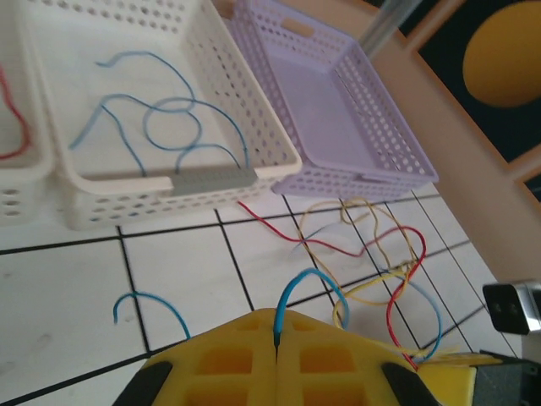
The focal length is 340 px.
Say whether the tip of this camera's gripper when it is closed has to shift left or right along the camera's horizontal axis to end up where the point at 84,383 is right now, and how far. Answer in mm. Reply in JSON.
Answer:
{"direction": "left", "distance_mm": 125}

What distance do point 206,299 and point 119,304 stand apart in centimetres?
7.2

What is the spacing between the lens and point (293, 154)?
0.335 meters

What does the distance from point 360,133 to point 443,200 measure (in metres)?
0.218

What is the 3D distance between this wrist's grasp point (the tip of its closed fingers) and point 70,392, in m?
0.200

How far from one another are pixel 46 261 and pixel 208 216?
0.481 feet

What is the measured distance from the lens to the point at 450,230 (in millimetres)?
596

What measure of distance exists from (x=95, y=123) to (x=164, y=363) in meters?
0.327

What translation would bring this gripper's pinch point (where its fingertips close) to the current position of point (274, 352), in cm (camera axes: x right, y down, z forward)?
(0.0, -0.4, -2.5)

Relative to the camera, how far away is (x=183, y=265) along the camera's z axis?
0.304 metres

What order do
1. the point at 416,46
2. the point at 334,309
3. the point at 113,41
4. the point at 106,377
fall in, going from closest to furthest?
the point at 106,377, the point at 334,309, the point at 113,41, the point at 416,46

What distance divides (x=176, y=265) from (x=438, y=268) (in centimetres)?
40.5

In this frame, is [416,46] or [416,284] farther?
[416,46]

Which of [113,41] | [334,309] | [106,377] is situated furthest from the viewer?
[113,41]

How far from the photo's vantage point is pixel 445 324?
450 millimetres

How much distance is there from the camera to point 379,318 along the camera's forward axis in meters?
0.392

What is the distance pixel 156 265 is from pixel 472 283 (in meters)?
0.500

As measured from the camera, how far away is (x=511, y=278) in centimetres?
62.4

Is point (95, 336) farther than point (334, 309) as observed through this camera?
No

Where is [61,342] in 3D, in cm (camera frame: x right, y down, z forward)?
(-14.3, 9.5, 22.7)

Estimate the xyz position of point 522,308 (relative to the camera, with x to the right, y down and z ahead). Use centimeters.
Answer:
(19.8, 8.1, 25.8)

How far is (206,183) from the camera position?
261 millimetres

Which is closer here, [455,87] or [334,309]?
[334,309]

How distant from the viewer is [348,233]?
44.6 centimetres

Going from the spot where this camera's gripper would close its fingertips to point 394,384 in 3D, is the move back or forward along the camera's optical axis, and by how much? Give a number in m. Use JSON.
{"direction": "back", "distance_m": 0.035}

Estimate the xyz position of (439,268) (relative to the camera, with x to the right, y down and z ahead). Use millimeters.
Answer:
(264, 98, 513)

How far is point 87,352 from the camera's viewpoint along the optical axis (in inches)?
9.14
